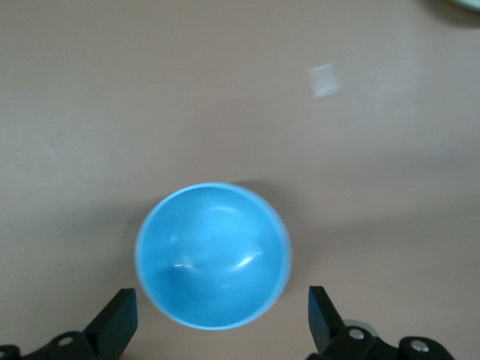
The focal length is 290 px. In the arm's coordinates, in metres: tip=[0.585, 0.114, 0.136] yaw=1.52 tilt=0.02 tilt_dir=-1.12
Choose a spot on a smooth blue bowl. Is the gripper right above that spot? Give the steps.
Smooth blue bowl: at (214, 251)
Spot straight below the gripper: (234, 230)
Offset right in the image ≈ -0.022 m
Offset up in the image ≈ -0.022 m
Image right, in the arm's axes = (cos(yaw), sin(yaw)) = (cos(1.52), sin(1.52)) = (0.051, 0.999)
Image up, in the arm's axes = (-sin(yaw), cos(yaw)) = (-0.999, 0.051)
Move = offset right · image right + offset up · image up = -0.022 · (0.051, 0.999) + (-0.022) · (-0.999, 0.051) = (0.021, -0.023) m
Goal = tip + move = (0.585, 0.114) + (0.021, -0.023) = (0.606, 0.091) m
Length of the move = √(0.021² + (-0.023)²) = 0.031 m
Lined up (within 0.02 m)? 0.031 ≥ 0.02, so no
